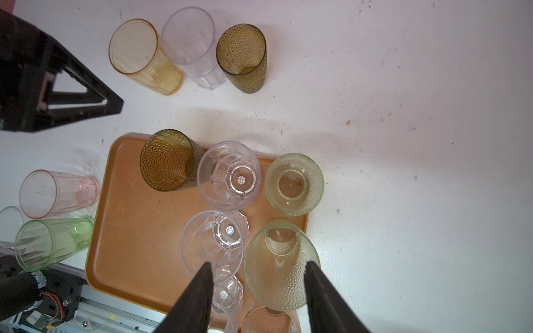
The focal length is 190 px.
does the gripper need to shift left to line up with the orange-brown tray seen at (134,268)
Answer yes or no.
yes
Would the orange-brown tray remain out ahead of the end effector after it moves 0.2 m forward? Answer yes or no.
no
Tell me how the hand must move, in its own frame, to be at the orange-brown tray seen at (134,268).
0.217 m left, then 0.220 m down, then 0.164 m forward
